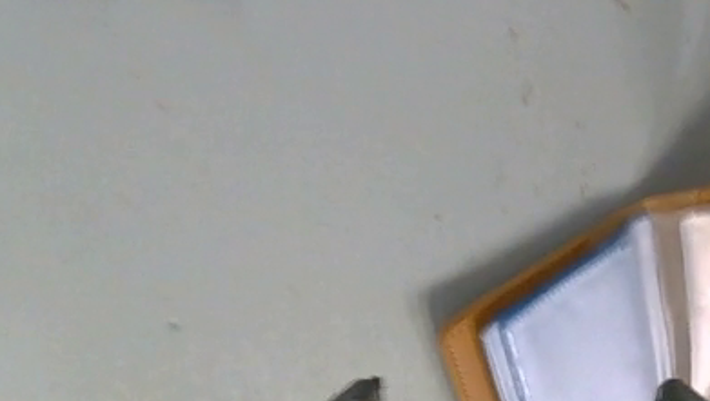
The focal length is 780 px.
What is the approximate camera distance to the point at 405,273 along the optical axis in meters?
0.223

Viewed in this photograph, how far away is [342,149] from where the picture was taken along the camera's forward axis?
0.661 ft

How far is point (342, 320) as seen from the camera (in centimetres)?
22.0

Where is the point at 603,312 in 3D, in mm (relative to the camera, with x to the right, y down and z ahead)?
(82, 37, 248)

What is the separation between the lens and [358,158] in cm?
20.4

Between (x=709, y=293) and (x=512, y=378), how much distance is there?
0.077 meters

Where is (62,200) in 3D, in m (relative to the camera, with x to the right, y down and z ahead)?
(-0.060, 0.001, 0.182)

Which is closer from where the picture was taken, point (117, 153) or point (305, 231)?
point (117, 153)

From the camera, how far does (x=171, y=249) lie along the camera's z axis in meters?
0.194

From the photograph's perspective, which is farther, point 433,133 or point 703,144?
point 703,144

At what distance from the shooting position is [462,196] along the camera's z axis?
8.68 inches

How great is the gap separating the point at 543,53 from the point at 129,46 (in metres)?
0.103

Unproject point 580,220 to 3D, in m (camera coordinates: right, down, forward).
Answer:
(0.071, 0.006, 0.241)

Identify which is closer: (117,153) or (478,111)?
(117,153)

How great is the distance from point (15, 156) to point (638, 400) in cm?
21.1

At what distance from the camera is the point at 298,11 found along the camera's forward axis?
186mm

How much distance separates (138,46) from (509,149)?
0.099 metres

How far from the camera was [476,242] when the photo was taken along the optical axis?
22.9 cm

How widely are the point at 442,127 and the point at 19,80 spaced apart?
0.312 ft

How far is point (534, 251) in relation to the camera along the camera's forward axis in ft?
0.783

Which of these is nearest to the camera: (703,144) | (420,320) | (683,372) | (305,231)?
(305,231)

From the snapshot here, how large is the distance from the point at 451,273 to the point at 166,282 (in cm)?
7.9

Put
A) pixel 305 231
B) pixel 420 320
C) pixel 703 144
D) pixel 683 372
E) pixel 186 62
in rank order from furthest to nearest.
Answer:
pixel 683 372 → pixel 703 144 → pixel 420 320 → pixel 305 231 → pixel 186 62
